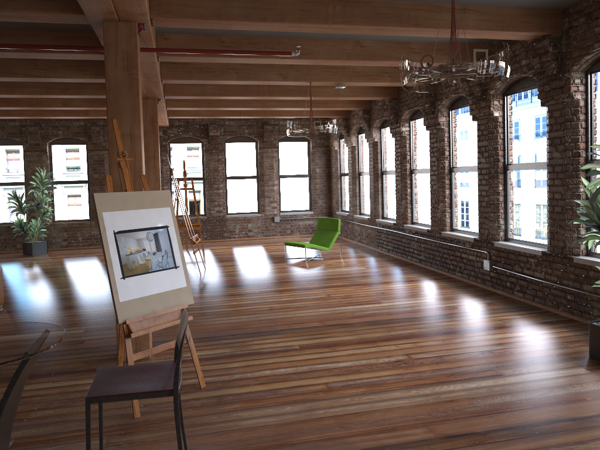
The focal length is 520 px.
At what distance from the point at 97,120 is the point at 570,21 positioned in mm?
11149

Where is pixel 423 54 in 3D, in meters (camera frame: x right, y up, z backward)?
(0.88, 1.04, -3.67)

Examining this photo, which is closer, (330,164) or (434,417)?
(434,417)

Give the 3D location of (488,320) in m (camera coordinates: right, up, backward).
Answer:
(2.09, -1.32, -5.73)

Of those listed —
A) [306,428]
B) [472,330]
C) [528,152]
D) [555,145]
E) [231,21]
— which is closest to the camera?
[306,428]

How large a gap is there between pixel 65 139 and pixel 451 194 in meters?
9.83

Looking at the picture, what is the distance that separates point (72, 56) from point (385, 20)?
3.61m

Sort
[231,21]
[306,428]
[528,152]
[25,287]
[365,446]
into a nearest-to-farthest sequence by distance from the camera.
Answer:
[365,446] < [306,428] < [231,21] < [528,152] < [25,287]

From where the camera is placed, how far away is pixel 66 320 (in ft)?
20.6

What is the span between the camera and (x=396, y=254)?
10.4 metres

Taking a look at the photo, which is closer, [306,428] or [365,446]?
[365,446]

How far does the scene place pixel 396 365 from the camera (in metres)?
4.46

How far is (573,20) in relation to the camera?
5.52m

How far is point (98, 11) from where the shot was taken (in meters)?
4.37

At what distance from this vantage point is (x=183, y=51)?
5567 millimetres

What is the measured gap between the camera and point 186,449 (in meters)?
2.70

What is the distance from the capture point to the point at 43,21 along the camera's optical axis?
4.74 metres

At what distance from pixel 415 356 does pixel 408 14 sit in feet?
11.0

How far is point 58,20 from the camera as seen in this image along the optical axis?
472 cm

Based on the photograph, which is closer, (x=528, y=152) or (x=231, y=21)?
(x=231, y=21)

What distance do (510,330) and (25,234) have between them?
38.9 ft

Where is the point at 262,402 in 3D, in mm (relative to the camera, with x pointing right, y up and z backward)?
(-272, -1473, -3789)

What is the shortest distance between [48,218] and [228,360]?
10.2 metres
